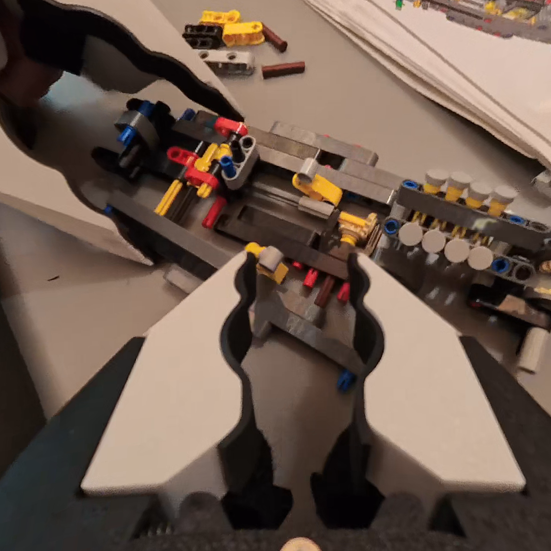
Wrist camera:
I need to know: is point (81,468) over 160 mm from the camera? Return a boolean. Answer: False
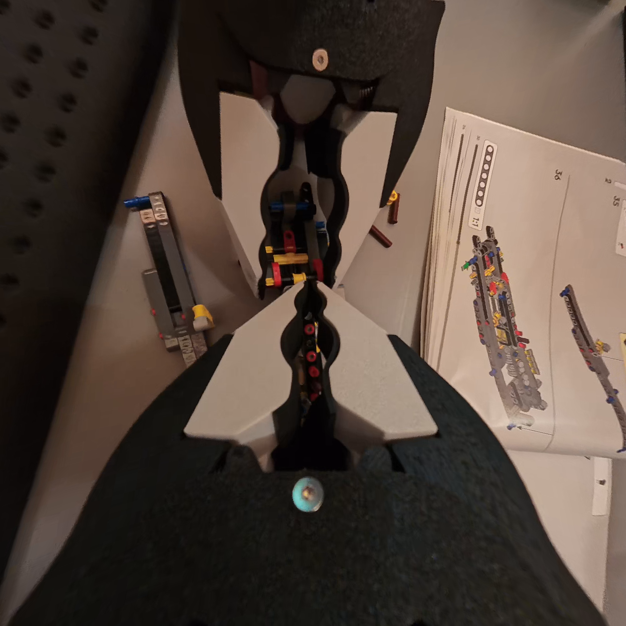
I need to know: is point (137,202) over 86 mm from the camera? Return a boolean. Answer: True
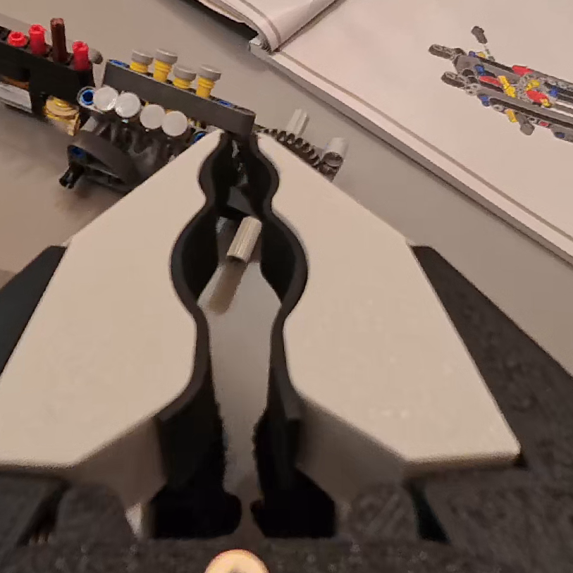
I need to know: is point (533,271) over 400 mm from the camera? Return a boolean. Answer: False
